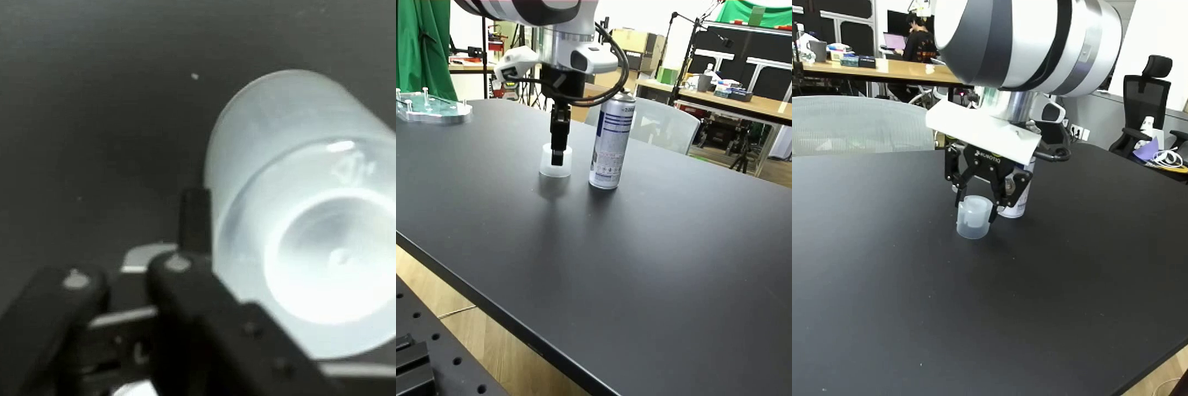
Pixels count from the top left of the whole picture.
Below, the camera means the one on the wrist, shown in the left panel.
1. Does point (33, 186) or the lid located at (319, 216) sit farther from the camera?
Point (33, 186)
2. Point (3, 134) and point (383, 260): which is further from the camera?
Point (3, 134)
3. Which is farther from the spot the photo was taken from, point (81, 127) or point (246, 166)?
Point (81, 127)
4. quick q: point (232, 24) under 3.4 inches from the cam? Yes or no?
No
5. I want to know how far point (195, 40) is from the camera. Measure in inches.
7.0 inches
